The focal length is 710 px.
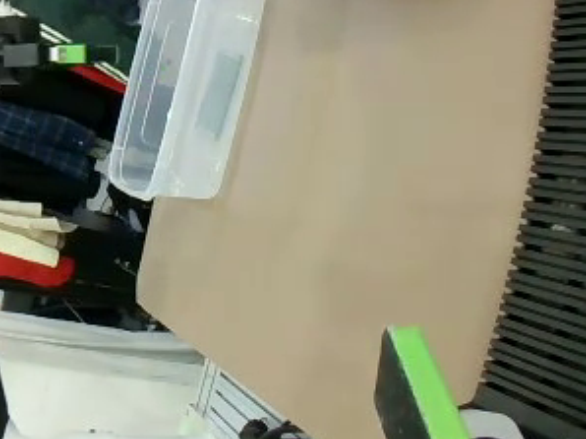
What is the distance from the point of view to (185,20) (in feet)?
3.238

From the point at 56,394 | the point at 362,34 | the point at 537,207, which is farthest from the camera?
the point at 56,394

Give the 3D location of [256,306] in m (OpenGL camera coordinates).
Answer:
(-0.039, -0.097, -0.792)

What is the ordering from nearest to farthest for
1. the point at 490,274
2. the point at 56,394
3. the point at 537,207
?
the point at 537,207
the point at 490,274
the point at 56,394

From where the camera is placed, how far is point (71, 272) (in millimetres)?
2213

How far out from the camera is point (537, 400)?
0.426 meters

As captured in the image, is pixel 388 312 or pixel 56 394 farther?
pixel 56 394

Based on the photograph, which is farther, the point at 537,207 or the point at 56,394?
the point at 56,394

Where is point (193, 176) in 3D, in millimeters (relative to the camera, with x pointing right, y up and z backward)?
(-124, 54, -883)

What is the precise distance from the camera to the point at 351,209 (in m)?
0.675

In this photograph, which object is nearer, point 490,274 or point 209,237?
point 490,274

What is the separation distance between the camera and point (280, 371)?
2.379 ft

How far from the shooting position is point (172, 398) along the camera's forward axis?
2.131 meters

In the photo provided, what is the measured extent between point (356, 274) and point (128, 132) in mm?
489

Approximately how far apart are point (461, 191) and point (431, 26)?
16.2 centimetres

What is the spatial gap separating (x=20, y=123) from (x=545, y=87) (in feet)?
5.553

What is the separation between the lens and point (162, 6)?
0.973m

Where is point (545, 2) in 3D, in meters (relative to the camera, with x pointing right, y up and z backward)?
(0.195, 0.157, -0.497)

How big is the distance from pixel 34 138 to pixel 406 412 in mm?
1935

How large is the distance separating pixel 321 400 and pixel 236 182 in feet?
1.091

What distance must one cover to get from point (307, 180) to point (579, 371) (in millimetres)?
404

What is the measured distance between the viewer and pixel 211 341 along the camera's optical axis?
867mm

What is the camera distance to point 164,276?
1.030m
